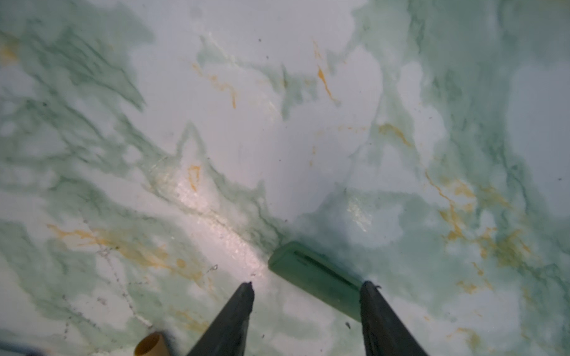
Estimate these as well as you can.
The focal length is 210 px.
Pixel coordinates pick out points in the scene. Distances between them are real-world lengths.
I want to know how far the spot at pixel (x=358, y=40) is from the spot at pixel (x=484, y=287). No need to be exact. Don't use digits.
One hundred forty-four millimetres
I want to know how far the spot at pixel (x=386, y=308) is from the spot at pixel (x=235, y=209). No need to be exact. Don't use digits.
Seventy-five millimetres
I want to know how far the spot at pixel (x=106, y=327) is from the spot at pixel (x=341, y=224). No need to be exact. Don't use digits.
One hundred forty-one millimetres
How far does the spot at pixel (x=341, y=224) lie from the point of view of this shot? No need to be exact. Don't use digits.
One hundred five millimetres
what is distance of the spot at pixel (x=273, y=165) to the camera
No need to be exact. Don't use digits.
Ninety-nine millimetres
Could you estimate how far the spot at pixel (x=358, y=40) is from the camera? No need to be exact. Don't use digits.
Eighty-three millimetres
